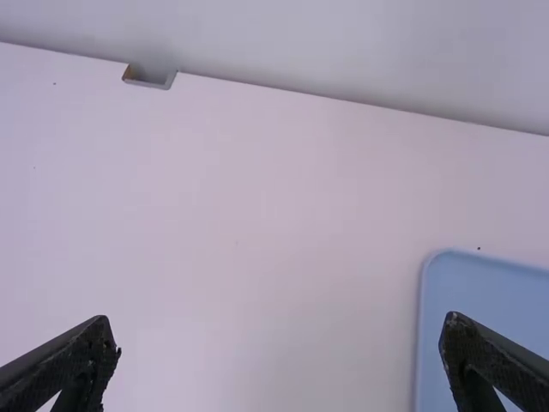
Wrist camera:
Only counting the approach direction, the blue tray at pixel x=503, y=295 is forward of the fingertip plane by 187 mm.
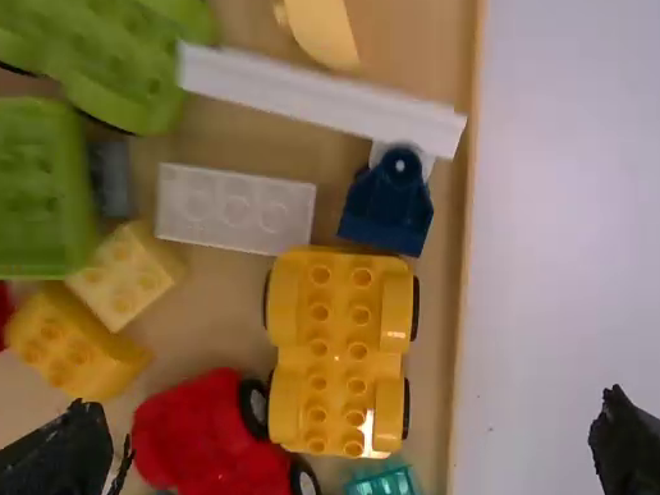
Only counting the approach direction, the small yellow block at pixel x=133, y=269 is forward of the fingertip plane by 118 mm.
